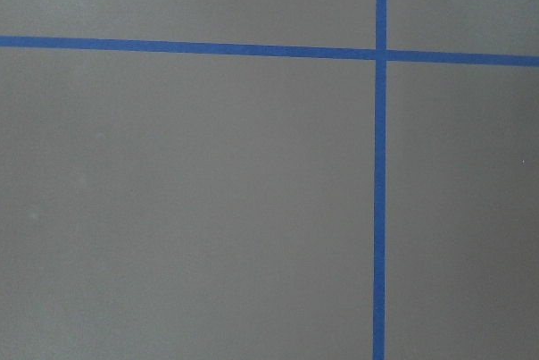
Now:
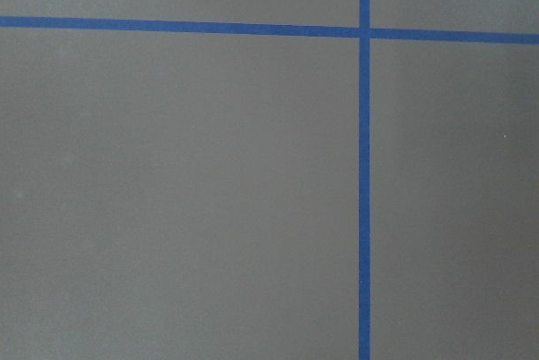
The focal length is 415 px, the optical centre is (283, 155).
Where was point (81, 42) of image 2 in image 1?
[96, 63]
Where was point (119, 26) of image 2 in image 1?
[134, 47]
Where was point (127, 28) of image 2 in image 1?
[142, 48]
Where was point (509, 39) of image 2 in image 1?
[527, 62]
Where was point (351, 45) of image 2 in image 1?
[367, 67]
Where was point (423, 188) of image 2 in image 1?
[439, 212]
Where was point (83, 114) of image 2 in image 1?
[97, 135]
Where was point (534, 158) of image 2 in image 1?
out of view
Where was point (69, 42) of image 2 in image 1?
[84, 63]
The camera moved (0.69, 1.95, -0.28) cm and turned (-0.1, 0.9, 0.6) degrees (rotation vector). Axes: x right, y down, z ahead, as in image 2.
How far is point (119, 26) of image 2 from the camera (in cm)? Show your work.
Match in image 1: (134, 47)
Lens distortion: small
Without the rotation = (134, 47) rotated by (0.1, -0.9, -0.6) degrees = (125, 47)
Shift in y = 47 - 26 = 21 px
Pixels from centre = 47 - 155 = -108 px
Depth = (focal length * move down - pixels from centre * move ahead) / shift = (415 * 1.95 - (-108) * (-0.28)) / 21 = (809.25 - 30.24) / 21 = 779.01 / 21 = 37.1 cm
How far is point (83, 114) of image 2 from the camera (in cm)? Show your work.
Match in image 1: (97, 135)
Lens distortion: small
Without the rotation = (97, 135) rotated by (0.1, -0.9, -0.6) degrees = (89, 136)
Shift in y = 136 - 114 = 22 px
Pixels from centre = 136 - 155 = -19 px
Depth = (focal length * move down - pixels from centre * move ahead) / shift = (415 * 1.95 - (-19) * (-0.28)) / 22 = (809.25 - 5.32) / 22 = 803.93 / 22 = 36.5 cm
